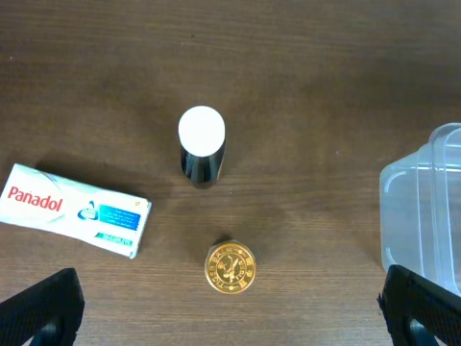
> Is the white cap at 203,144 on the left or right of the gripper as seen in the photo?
It's left for the white cap at 203,144.
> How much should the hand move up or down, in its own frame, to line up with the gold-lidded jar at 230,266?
It's 10.0 centimeters down in the gripper's frame.
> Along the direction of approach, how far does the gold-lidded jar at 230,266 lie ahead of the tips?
Around 11.5 centimeters forward.
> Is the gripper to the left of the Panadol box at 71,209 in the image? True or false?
False.
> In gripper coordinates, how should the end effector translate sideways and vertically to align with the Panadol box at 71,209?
The gripper should go 13.7 centimeters left and 6.9 centimeters down.
